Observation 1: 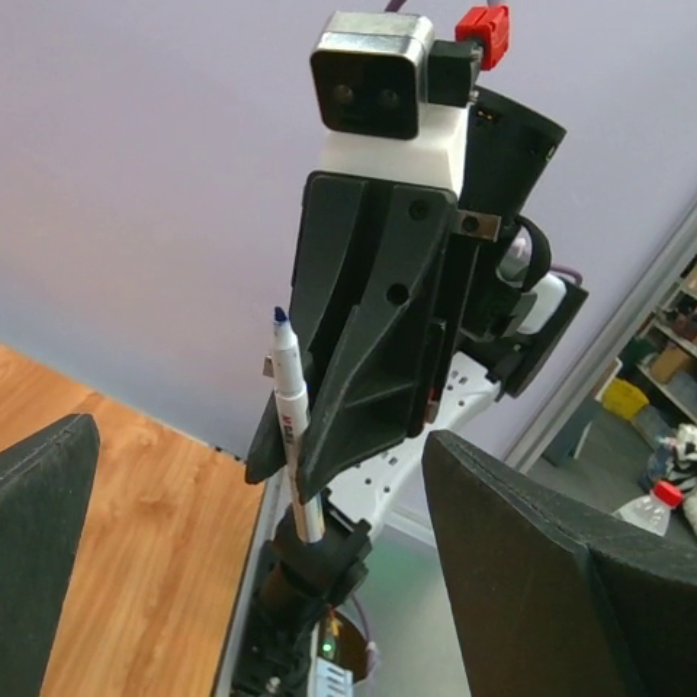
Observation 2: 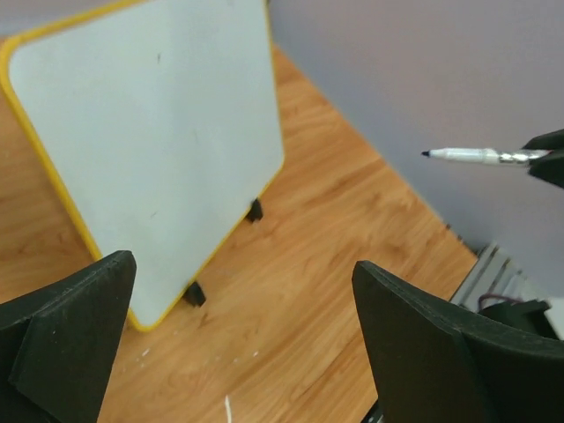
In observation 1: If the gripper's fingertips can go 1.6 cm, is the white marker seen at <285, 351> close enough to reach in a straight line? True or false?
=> False
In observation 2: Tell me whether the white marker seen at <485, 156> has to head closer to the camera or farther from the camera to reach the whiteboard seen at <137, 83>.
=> farther
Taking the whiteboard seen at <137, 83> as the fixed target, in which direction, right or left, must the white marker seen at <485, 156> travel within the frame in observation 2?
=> left
